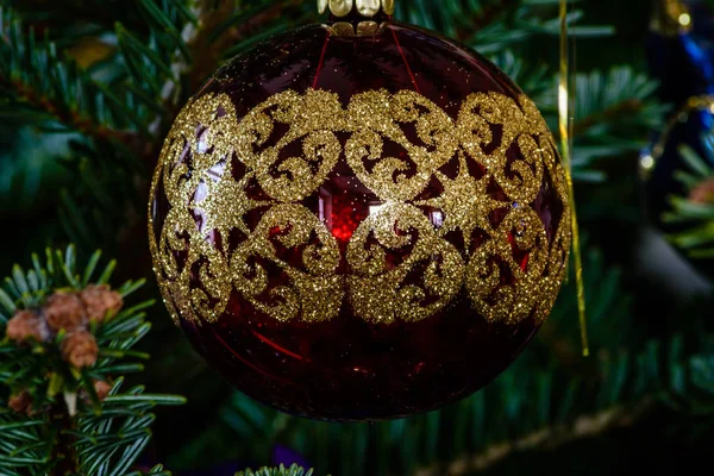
<question>The red christmas ornament ball — depth in inches? Answer in JSON.</question>
<answer>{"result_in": 9.2}</answer>
<question>Quick check: how far is the red christmas ornament ball seen at (361, 223) from pixel (467, 212) in inches? Answer in JSON.</question>
<answer>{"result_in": 0.8}</answer>
<question>Camera-to-pixel (121, 186) range in inches? Answer in JSON.</question>
<answer>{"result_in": 12.4}</answer>
